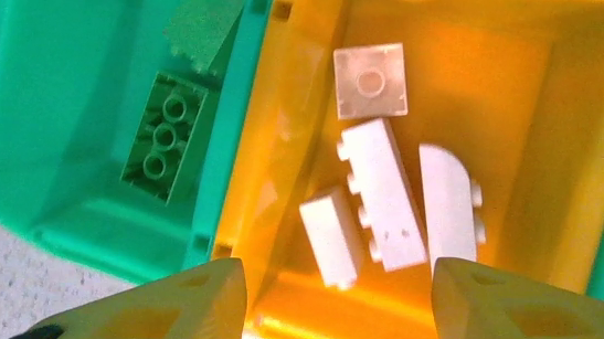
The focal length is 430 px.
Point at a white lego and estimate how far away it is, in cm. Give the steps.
Location: (378, 178)
Opposite edges: (359, 124), (405, 266)
Apparent span = sqrt((405 - 359)^2 + (266 - 124)^2) = 149 px
True span ≈ 6.4 cm
Depth = focal length * true span / apparent span = 430 * 6.4 / 149 = 18.5 cm
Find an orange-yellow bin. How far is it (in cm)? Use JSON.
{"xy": [530, 45], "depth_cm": 20.3}
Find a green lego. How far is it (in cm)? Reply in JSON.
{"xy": [201, 32], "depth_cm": 20.5}
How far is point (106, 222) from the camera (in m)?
0.23
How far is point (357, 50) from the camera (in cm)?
19.7
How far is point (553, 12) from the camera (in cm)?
15.7
